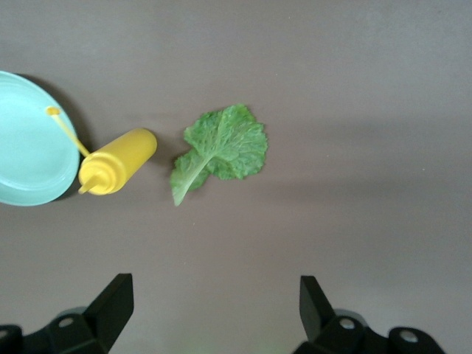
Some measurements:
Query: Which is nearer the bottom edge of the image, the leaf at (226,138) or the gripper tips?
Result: The gripper tips
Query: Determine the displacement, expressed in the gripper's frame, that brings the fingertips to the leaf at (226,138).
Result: 0.3 cm to the left / 8.8 cm up / 25.9 cm forward
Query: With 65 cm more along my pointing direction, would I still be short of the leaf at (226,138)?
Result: No
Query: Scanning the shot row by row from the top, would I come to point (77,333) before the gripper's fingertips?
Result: No
